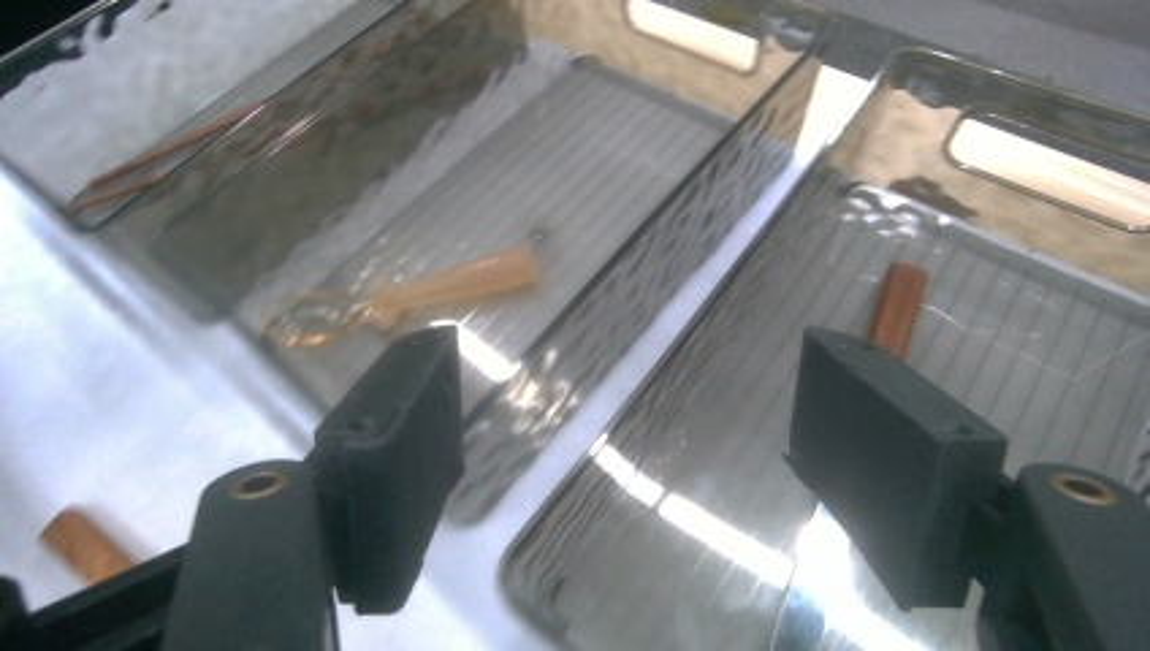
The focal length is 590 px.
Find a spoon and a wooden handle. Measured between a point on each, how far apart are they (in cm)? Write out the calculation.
Spoon: at (324, 316), depth ≈ 28.4 cm
Wooden handle: at (74, 535), depth ≈ 23.7 cm
Offset across the image ≈ 12.1 cm
Depth offset = 28.4 − 23.7 = 4.7 cm
Straight-line distance = √(offset across the image² + depth offset²) = √(12.1² + 4.7²) = 13.0 cm
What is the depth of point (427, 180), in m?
0.326
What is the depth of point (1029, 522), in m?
0.061
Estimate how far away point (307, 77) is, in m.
0.268
